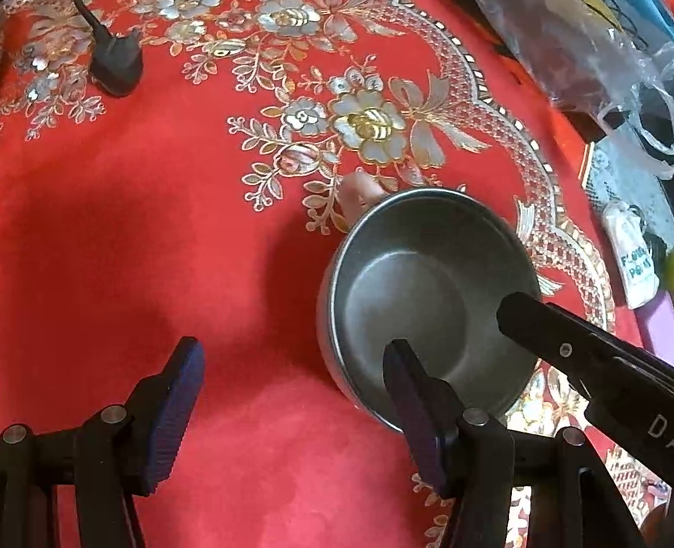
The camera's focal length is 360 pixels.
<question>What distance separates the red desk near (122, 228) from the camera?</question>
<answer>around 0.151 m</answer>
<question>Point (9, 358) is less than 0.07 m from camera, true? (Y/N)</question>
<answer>N</answer>
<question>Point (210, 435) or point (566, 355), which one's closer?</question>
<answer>point (566, 355)</answer>
